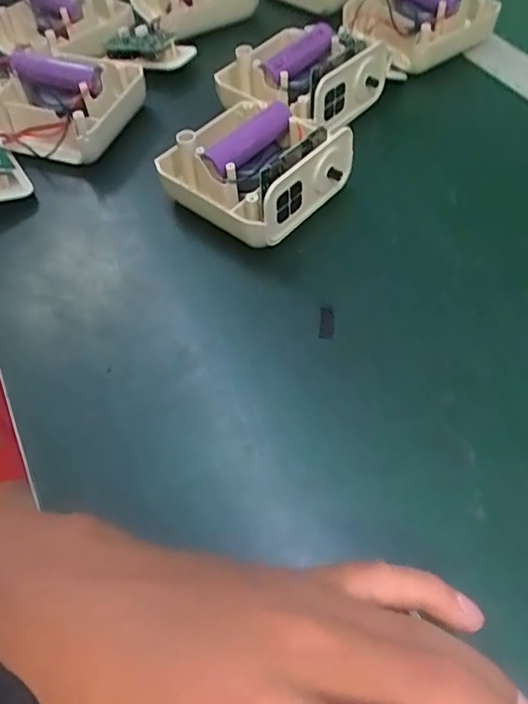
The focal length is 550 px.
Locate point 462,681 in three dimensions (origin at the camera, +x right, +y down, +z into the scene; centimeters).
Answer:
(5.6, 9.2, 15.6)

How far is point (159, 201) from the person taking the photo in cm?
36.8

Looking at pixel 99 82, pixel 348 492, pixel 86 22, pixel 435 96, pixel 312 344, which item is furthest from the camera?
pixel 86 22

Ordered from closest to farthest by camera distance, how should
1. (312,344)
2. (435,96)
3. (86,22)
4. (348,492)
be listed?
(348,492)
(312,344)
(435,96)
(86,22)

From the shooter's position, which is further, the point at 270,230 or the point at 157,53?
the point at 157,53

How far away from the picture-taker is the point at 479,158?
37.9 cm

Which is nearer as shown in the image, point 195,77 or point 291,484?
point 291,484

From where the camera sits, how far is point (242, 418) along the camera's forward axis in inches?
10.61

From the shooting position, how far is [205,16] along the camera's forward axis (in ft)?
1.648

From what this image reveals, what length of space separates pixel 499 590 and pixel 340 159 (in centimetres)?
24.3

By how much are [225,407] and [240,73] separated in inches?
10.34

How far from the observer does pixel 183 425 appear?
27.3cm

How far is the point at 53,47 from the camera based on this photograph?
1.491 ft

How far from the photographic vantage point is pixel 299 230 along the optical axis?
13.50 inches

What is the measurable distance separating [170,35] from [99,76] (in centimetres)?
12.3

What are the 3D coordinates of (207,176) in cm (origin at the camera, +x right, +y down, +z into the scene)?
(-3.3, -10.4, 32.8)

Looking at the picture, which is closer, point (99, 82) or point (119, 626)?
point (119, 626)

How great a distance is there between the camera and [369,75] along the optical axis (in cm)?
38.8

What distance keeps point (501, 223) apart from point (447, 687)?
264mm

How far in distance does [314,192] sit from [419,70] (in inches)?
7.60

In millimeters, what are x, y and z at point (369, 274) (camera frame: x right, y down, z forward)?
(59, -43, 307)

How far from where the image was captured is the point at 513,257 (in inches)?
12.31

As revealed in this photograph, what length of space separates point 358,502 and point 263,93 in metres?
0.298
